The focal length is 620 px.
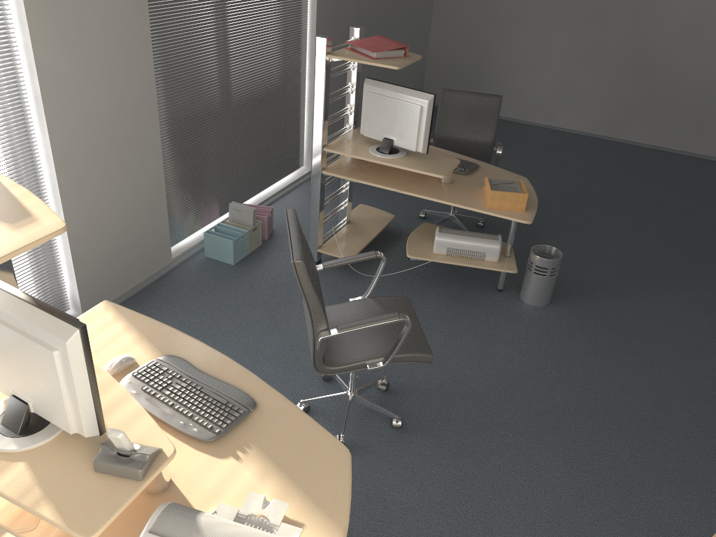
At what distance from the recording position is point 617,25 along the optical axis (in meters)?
7.01

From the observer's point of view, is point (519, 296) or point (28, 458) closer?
point (28, 458)

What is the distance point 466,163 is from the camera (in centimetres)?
434

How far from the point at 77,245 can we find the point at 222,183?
1457mm

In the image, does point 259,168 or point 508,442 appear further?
point 259,168

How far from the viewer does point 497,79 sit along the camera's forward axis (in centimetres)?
782

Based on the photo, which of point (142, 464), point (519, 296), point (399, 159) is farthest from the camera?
point (519, 296)

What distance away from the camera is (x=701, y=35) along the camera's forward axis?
671 centimetres

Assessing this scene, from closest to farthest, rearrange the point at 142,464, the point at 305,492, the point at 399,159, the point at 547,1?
the point at 142,464 < the point at 305,492 < the point at 399,159 < the point at 547,1

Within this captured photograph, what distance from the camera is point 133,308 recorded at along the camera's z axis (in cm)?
386

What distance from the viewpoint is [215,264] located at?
14.4 ft

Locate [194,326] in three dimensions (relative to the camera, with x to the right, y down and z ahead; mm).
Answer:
(-985, 352, 3741)

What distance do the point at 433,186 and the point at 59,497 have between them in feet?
9.59

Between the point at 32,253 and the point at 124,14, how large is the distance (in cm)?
137

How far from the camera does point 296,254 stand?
248 cm

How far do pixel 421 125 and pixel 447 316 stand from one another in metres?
1.22

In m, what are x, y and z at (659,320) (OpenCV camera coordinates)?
(2.03, 0.35, 4.16)

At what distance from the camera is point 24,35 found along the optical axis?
9.45ft

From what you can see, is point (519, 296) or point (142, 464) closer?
point (142, 464)

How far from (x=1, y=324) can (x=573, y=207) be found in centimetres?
505

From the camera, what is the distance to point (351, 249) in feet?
14.5

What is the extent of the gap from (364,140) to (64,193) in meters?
1.89

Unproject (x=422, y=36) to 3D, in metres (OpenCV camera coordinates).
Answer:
(0.80, -2.88, 7.71)
